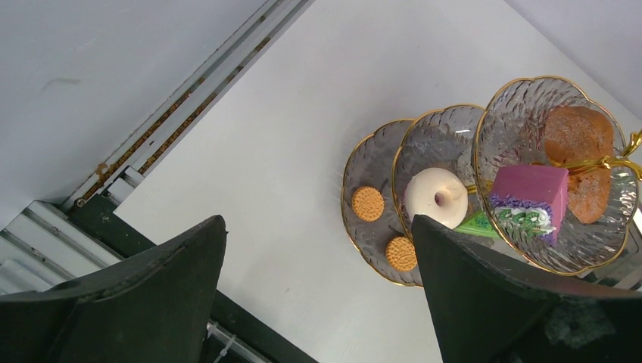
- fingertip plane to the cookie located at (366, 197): 0.194 m.
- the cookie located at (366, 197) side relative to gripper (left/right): Right.
